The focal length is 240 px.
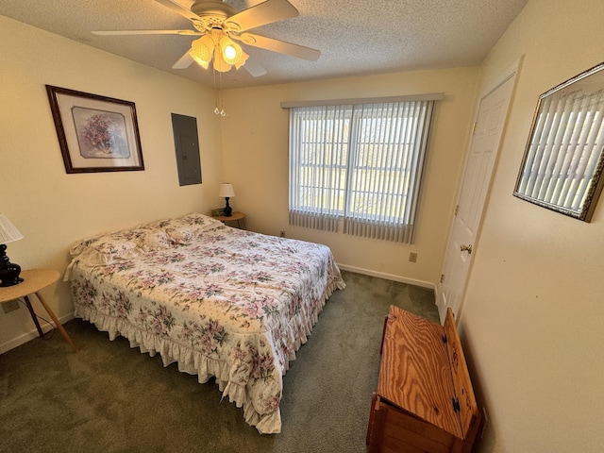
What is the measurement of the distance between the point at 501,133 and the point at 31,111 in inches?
130

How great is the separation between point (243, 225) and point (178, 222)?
1.16 meters

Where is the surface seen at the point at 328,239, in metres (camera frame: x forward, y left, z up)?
(3.31, -0.38, -0.18)

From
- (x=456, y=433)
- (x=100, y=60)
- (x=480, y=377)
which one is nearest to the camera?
(x=456, y=433)

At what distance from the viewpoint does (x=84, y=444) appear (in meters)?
1.27

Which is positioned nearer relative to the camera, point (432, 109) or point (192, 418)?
point (192, 418)

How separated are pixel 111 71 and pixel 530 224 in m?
3.37

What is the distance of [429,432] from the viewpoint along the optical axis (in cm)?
105

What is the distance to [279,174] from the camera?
338 centimetres

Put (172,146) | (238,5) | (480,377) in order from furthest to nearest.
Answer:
1. (172,146)
2. (238,5)
3. (480,377)

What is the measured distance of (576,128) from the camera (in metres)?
0.75

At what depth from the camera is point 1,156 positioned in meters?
1.69

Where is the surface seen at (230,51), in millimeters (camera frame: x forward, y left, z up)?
(1312, 398, 977)

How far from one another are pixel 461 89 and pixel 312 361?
2898mm

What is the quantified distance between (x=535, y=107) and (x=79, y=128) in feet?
10.5

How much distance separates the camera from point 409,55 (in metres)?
2.09

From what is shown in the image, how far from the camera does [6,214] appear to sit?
1.75 metres

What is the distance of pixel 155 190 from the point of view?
2777 millimetres

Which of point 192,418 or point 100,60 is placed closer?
point 192,418

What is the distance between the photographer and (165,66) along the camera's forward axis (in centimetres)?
255

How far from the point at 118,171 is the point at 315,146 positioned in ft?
7.19

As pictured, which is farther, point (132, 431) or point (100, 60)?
point (100, 60)

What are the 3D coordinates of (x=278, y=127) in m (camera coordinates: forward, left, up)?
(3.21, 0.32, 1.35)
